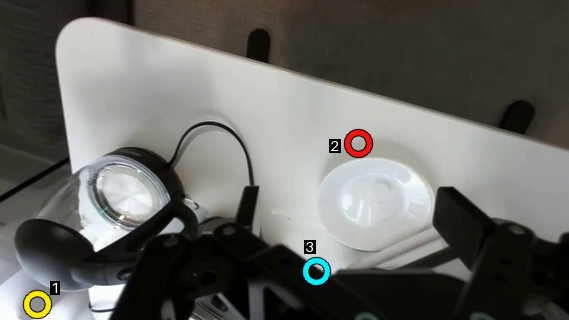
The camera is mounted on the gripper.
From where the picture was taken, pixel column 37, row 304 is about ninety centimetres away.
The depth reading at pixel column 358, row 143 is forty-seven centimetres.
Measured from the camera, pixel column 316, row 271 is nine centimetres away.
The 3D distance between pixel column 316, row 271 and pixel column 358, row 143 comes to forty centimetres.
